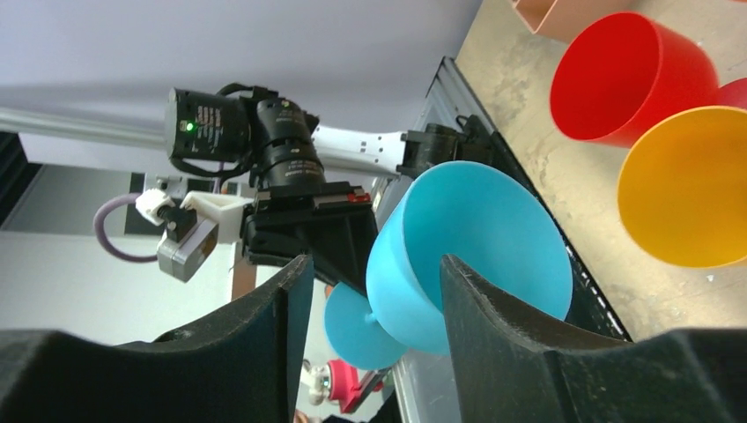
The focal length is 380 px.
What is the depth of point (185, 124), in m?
0.295
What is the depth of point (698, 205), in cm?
24.0
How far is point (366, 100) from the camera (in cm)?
83.6
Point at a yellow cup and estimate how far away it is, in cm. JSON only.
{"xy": [683, 174], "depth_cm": 23.6}
